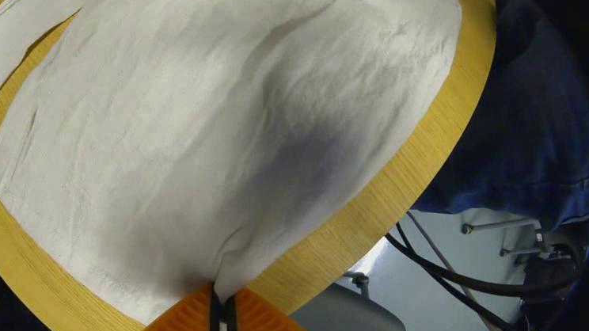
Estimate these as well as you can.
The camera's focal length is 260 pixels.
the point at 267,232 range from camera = 12.3 cm
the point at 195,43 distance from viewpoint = 12.0 cm
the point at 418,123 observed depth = 14.1 cm
